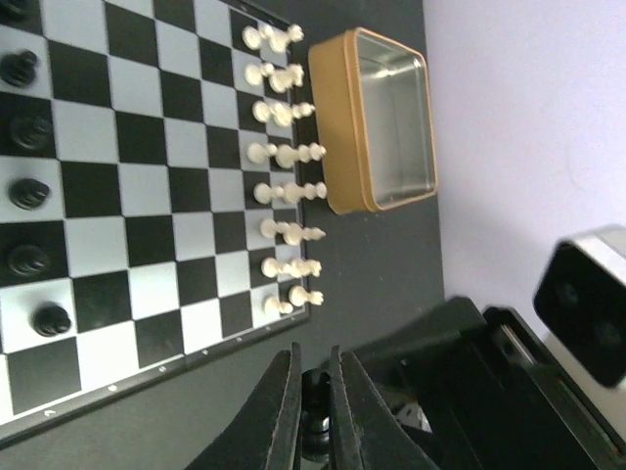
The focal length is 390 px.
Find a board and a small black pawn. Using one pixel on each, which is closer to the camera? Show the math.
Board: pixel (147, 225), depth: about 23.9 cm
Small black pawn: pixel (18, 72), depth: about 18.4 cm
Comparison: 18.4 < 23.9
Answer: small black pawn
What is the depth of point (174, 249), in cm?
25.4
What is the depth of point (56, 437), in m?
0.21
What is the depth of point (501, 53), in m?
0.64
